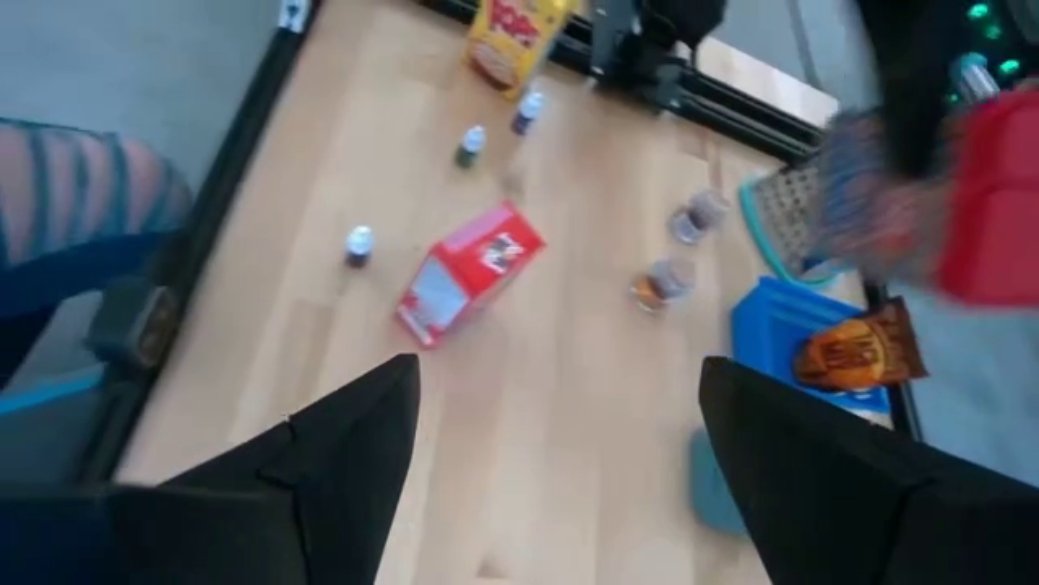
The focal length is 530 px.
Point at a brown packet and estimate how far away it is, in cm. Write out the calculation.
Position in the image: (856, 356)
Endpoints: (796, 374), (914, 336)
Span in pixels = √((914 - 796)² + (374 - 336)²) = 124 px
Actual span ≈ 11.5 cm
Distance = focal length · actual span / span in pixels = 530 · 11.5 / 124 = 49.2 cm
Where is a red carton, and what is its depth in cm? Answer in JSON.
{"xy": [474, 260], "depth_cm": 33.1}
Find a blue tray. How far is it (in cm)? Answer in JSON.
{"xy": [781, 314], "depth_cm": 57.8}
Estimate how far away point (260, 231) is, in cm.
41.2
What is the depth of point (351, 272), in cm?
42.7
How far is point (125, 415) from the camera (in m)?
0.33
